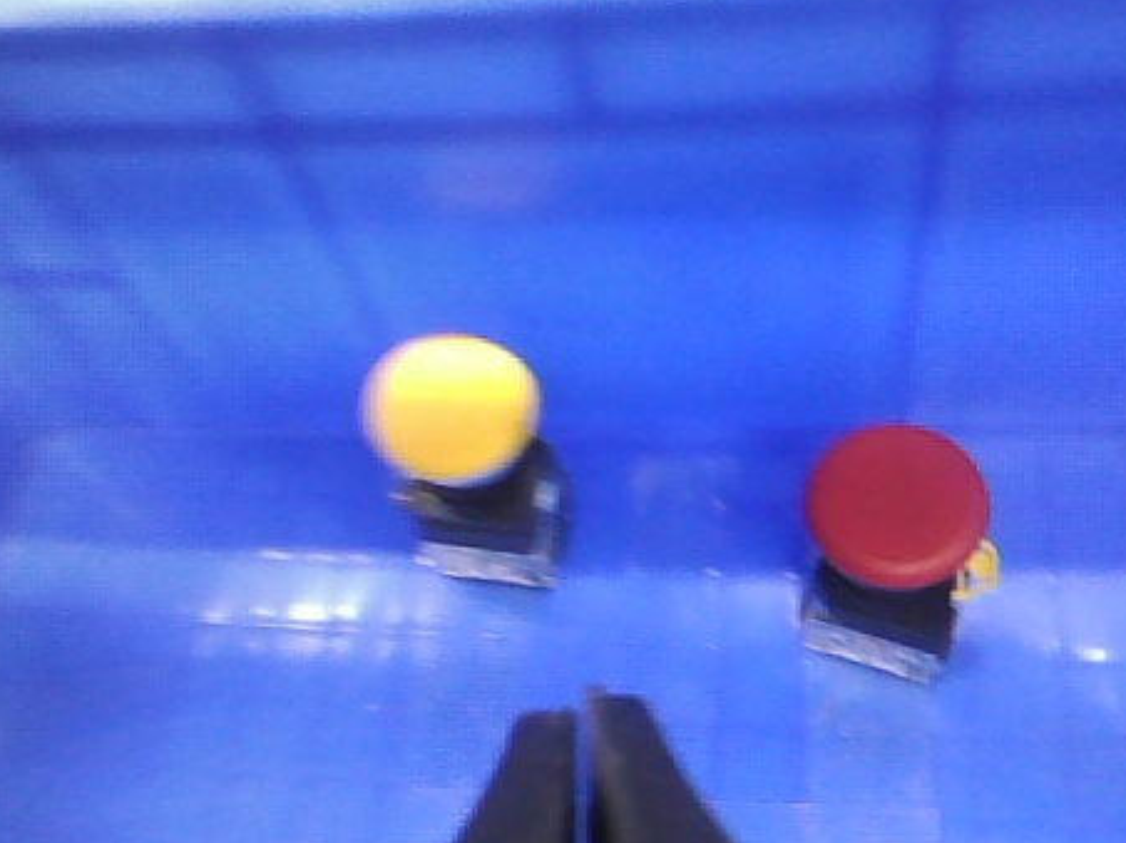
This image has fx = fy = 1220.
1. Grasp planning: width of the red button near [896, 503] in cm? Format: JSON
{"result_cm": 3.8}
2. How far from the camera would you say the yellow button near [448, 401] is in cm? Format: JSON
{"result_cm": 28.8}
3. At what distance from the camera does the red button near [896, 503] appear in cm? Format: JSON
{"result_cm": 26.5}
